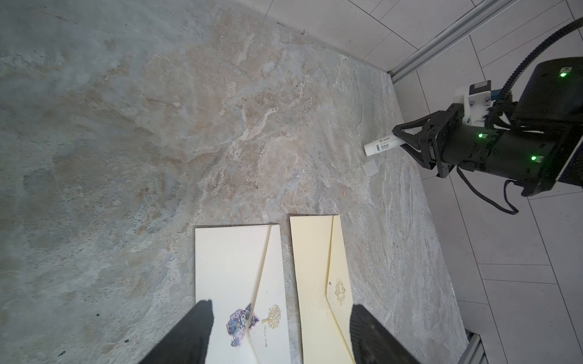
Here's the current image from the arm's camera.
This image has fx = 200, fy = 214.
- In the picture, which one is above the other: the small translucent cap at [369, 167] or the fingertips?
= the small translucent cap at [369, 167]
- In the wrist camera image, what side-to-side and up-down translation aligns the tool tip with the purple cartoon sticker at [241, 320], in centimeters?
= left by 4.3, down by 13.5
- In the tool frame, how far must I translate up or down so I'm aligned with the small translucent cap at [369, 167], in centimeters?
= down by 5.8
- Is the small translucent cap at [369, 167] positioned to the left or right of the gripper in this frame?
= right
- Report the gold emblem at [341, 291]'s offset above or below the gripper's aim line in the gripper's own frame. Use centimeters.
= down by 18.1
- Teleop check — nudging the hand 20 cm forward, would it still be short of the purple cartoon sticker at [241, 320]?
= no
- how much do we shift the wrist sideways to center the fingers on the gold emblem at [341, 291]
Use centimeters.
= right by 9.5
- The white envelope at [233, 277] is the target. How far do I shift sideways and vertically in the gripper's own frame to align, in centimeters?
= left by 5.3, down by 9.7
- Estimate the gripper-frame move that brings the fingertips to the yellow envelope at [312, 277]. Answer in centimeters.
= right by 4.7, down by 14.4, forward by 14.9
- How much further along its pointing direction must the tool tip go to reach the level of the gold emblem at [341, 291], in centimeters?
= 15.6
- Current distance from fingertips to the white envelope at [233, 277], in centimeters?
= 15.5
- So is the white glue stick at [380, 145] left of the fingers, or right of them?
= right
